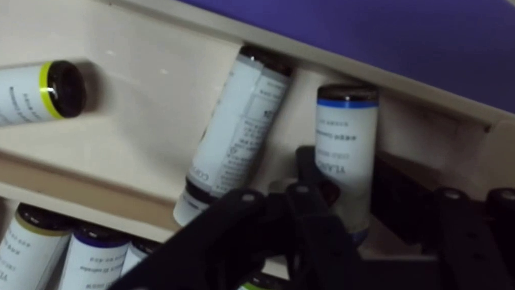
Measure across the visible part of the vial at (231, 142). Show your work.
Physical size ≈ 2.3 cm
Opposite edges: (205, 131), (257, 153)
Apparent size = √((257 - 205)² + (153 - 131)²) = 56 px
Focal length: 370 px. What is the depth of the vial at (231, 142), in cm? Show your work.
Distance from the camera = focal length × physical size / apparent size = 370 × 2.3 / 56 = 15.2 cm
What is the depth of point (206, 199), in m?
0.153
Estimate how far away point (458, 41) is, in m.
0.167
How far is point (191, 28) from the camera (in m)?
0.156
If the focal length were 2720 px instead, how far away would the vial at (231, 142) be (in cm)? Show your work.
Distance from the camera = focal length × physical size / apparent size = 2720 × 2.3 / 56 = 111.7 cm
